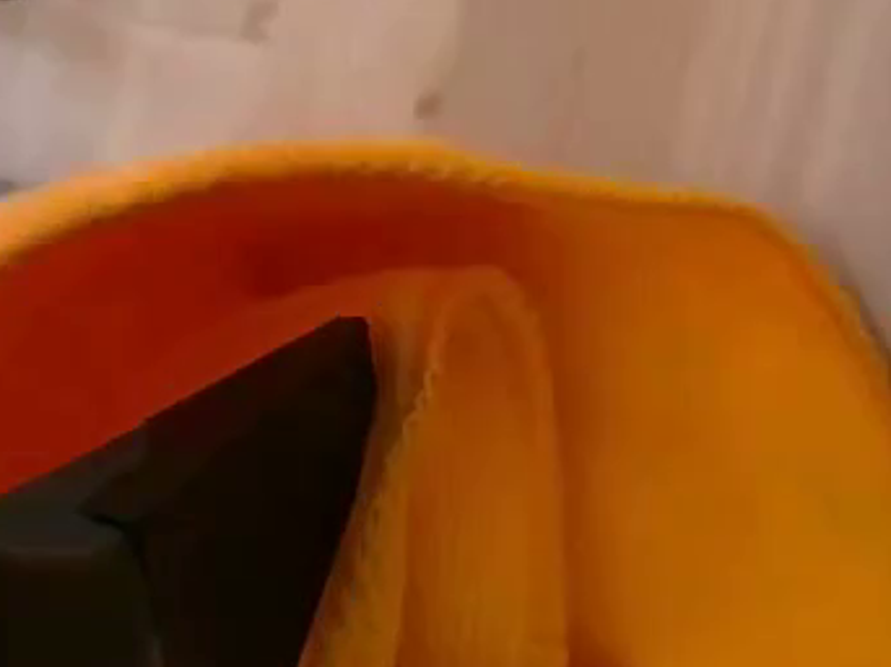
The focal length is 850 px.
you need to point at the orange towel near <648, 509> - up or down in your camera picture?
down
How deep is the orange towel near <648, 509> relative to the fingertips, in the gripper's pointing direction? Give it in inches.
0.4
